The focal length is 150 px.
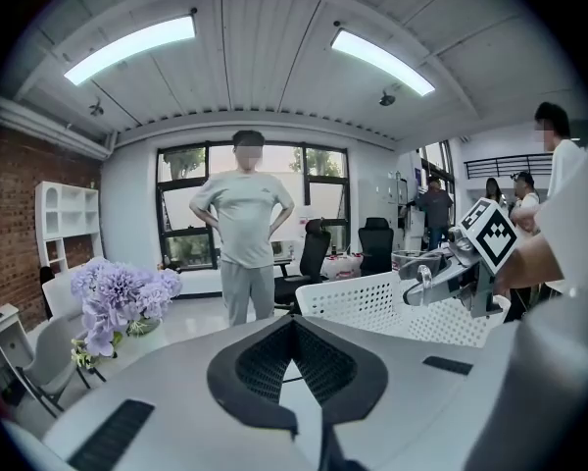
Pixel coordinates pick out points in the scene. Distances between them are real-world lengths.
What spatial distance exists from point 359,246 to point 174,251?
3456mm

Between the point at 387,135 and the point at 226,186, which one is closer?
the point at 226,186

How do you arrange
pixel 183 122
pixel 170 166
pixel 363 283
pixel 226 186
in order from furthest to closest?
1. pixel 170 166
2. pixel 183 122
3. pixel 226 186
4. pixel 363 283

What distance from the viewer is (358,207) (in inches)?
106.14

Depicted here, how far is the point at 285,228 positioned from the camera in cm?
266.7

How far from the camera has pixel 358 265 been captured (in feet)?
8.21

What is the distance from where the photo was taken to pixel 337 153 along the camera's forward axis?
2.79m

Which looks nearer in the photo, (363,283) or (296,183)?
(363,283)

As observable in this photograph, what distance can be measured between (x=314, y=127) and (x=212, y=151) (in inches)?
69.91

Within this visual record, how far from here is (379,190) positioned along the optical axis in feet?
7.49

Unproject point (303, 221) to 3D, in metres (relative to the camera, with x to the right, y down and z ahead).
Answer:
(0.133, -0.204, 2.112)

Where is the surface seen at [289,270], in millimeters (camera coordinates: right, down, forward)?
(-68, 541, 2253)

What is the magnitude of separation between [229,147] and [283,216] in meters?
2.08

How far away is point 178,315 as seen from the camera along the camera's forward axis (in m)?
1.54

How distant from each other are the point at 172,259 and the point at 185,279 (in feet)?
1.90

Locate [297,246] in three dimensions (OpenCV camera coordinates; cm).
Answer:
(5.2, 17.1, 223.2)

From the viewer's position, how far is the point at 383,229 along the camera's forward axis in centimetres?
190.8

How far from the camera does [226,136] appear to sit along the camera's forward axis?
2092mm

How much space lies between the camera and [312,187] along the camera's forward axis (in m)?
2.72

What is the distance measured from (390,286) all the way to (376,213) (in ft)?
7.71

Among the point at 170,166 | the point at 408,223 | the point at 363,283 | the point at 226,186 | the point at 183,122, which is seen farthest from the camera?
the point at 408,223

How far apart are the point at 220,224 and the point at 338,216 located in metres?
2.50

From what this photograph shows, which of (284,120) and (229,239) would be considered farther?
(284,120)
